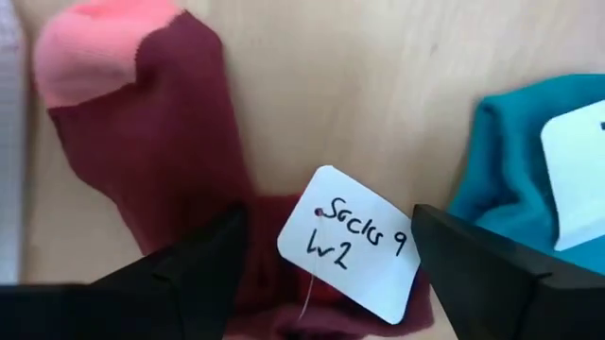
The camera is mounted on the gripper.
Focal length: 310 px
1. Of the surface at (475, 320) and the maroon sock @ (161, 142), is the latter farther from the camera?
yes
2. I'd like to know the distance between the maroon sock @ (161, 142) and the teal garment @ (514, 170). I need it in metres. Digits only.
0.12
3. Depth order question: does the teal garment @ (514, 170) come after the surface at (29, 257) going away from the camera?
no
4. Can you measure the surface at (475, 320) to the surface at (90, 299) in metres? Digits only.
0.08
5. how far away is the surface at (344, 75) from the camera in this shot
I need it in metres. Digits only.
0.10
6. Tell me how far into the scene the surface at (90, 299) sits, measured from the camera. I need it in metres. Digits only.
0.04
